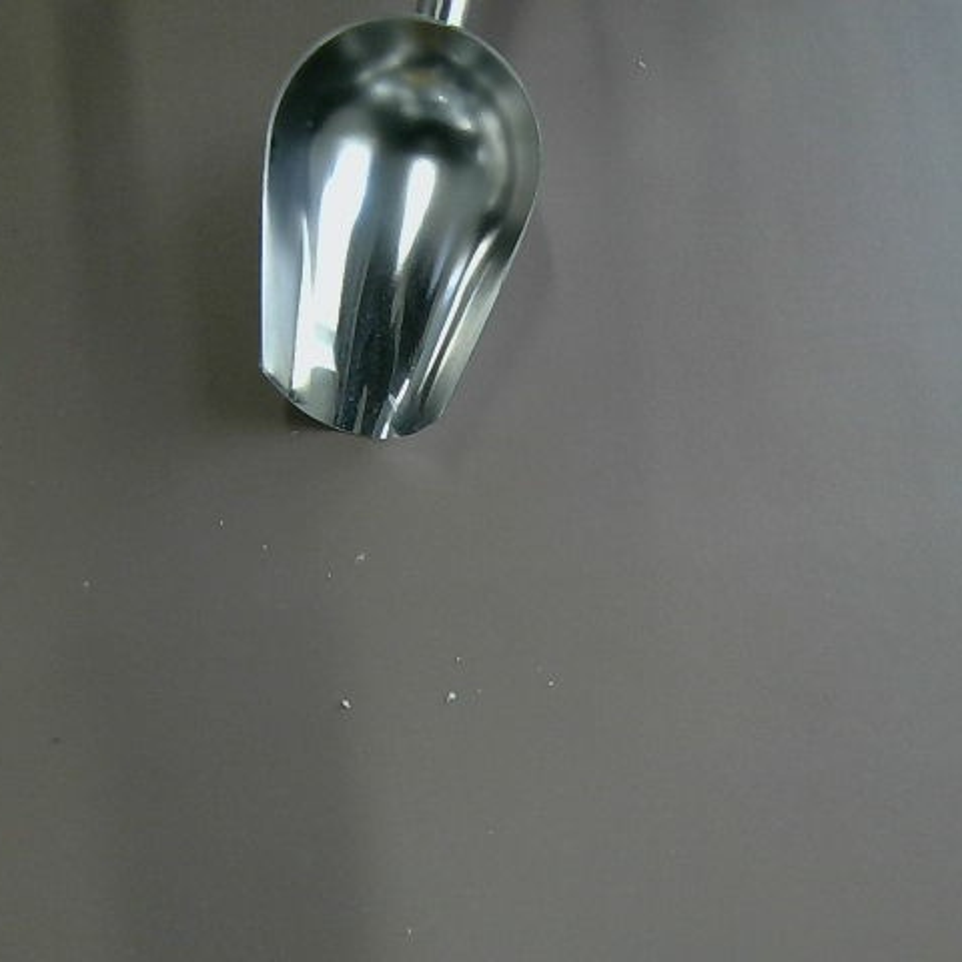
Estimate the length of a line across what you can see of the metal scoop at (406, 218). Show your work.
Physical size ≈ 9.3 cm
Opposite edges: (263, 211), (523, 224)
Size in pixels = √((523 - 263)² + (224 - 211)²) = 260 px
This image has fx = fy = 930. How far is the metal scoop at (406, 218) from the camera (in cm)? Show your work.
Distance from the camera = focal length × physical size / size in pixels = 930 × 9.3 / 260 = 33.3 cm
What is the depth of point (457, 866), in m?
0.35
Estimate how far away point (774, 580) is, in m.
0.36
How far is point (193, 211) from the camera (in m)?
0.36
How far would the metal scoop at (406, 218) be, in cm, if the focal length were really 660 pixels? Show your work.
Distance from the camera = focal length × physical size / size in pixels = 660 × 9.3 / 260 = 23.6 cm
